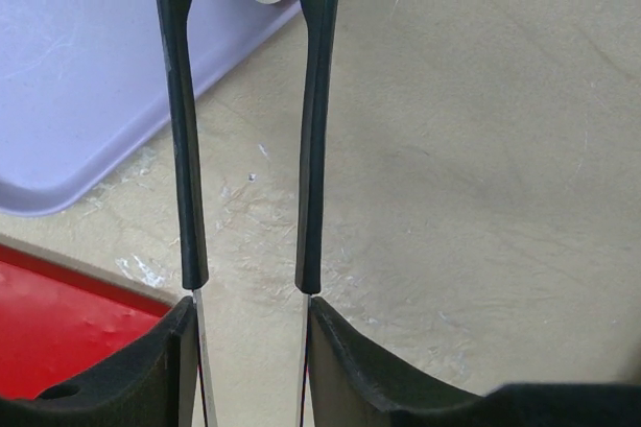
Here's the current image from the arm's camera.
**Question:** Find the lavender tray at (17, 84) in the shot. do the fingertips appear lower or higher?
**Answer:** lower

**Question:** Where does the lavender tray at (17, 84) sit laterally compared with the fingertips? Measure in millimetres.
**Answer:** left by 95 mm

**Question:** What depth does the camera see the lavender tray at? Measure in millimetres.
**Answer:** 181 mm

